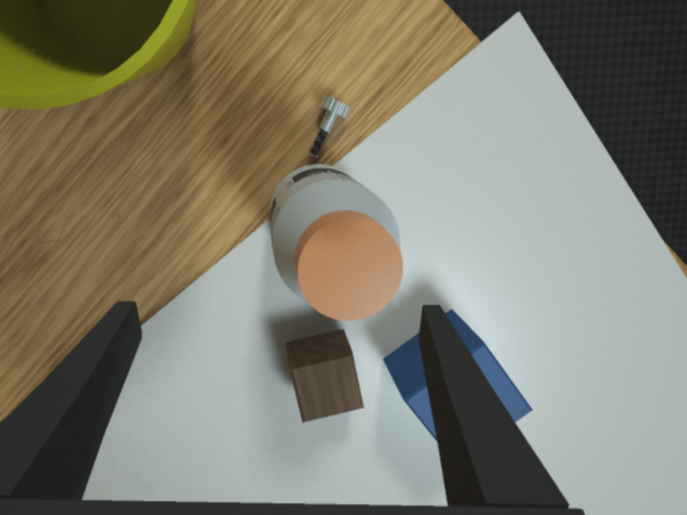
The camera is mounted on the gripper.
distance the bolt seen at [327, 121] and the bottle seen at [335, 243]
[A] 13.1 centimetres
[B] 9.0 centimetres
B
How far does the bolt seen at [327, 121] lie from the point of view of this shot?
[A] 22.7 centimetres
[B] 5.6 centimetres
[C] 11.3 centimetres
A
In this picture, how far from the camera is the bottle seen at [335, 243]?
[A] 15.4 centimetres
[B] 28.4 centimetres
A
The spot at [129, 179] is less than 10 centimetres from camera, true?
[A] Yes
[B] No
B
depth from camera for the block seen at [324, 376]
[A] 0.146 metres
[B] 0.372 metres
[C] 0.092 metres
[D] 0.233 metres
D
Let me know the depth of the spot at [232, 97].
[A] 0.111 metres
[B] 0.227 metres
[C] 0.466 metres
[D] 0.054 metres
B
